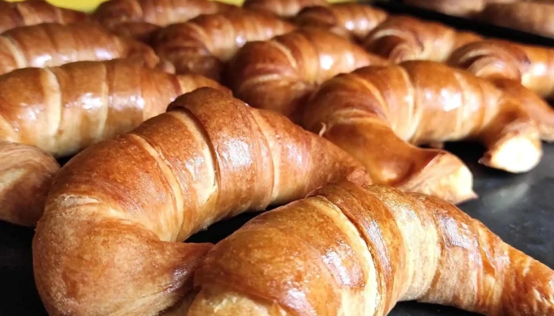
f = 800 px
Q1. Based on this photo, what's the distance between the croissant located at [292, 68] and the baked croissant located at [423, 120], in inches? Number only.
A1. 3.3

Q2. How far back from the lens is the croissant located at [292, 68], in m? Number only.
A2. 0.475

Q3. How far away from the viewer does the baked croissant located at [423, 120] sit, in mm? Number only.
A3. 454

